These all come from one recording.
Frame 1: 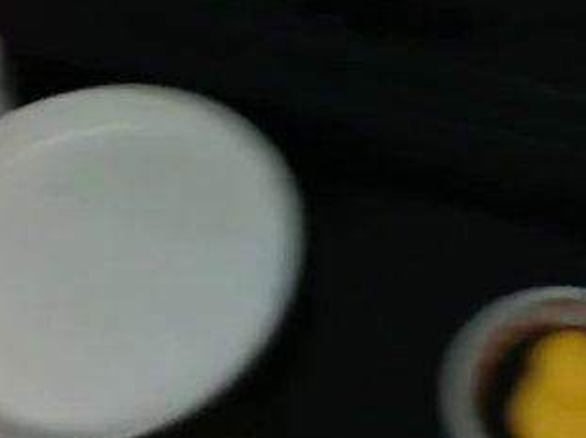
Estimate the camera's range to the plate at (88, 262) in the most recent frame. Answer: The camera is 53.7 centimeters from the plate at (88, 262) in the most recent frame.
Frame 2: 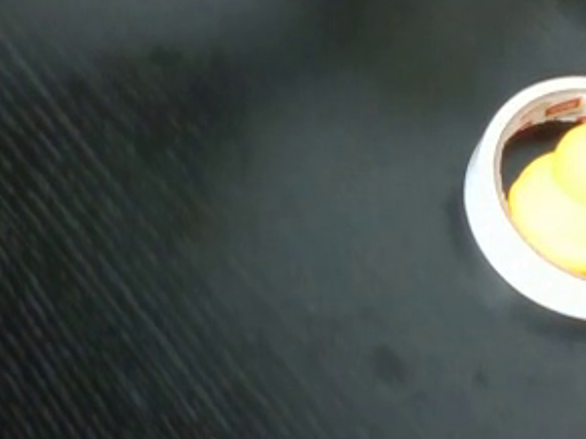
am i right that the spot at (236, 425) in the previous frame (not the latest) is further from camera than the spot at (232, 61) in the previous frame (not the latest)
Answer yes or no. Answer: no
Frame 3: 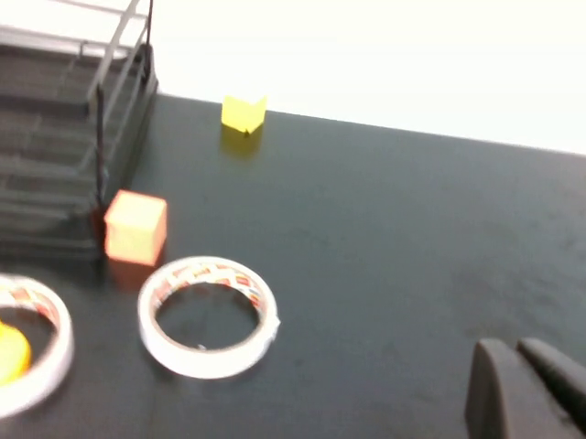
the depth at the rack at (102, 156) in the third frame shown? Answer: Somewhere near 40.0 centimeters.
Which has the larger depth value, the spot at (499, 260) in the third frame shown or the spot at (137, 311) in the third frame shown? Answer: Looks like the spot at (499, 260) in the third frame shown.
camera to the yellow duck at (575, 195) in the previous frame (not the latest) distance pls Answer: I'd estimate 43.4 centimeters.
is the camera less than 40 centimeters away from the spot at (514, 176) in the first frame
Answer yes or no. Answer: no
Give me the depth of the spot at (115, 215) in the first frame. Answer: About 54.8 centimeters from the camera.
